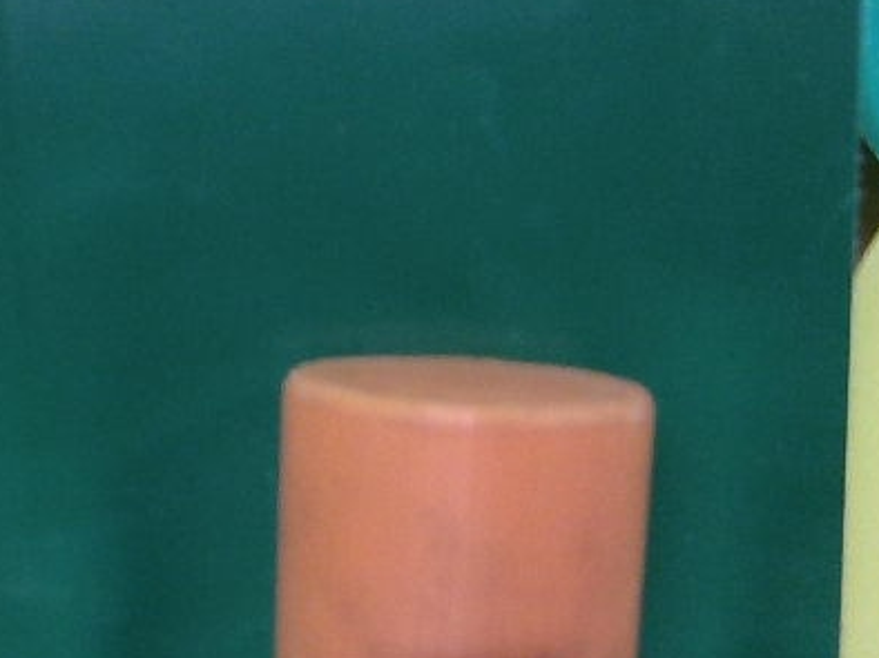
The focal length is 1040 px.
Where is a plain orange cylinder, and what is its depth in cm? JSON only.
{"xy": [454, 610], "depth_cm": 12.6}
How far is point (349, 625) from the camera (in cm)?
13.1
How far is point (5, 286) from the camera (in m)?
0.144
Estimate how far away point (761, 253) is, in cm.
14.7
